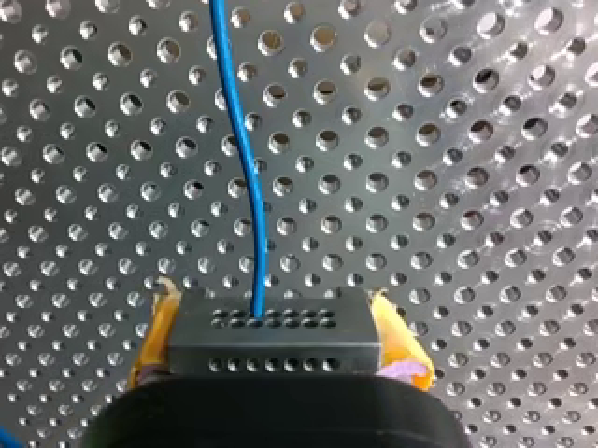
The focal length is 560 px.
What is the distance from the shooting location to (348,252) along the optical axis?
261 millimetres

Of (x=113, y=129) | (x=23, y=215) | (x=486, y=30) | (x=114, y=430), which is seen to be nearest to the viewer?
(x=114, y=430)

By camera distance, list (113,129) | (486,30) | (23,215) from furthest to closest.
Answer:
(23,215)
(113,129)
(486,30)

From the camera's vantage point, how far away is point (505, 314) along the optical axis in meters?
0.273

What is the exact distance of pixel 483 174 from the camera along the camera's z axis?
0.240m

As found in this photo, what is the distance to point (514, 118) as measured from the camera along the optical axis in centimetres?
22.7

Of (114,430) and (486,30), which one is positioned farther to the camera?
(486,30)

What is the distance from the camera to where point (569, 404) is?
298 millimetres

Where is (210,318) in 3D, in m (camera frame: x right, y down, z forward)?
(-0.018, 0.020, 0.116)

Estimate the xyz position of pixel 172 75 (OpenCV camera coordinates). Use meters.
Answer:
(-0.051, -0.059, 0.225)

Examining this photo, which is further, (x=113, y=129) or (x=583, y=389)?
(x=583, y=389)

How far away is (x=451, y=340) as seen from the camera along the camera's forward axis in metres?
0.282

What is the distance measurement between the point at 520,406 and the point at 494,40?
19.0 cm

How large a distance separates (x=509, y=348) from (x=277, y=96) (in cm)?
16.7

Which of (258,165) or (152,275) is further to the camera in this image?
(152,275)

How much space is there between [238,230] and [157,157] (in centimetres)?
4.9

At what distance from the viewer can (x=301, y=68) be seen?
0.730 feet

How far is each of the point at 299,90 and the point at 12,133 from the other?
0.416ft

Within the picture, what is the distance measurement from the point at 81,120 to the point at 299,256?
11.3 centimetres

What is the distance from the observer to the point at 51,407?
0.324 meters

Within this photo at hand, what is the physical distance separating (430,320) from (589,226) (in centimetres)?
8.0

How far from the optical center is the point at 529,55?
0.215 meters

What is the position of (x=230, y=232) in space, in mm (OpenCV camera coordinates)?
(-32, 4, 258)
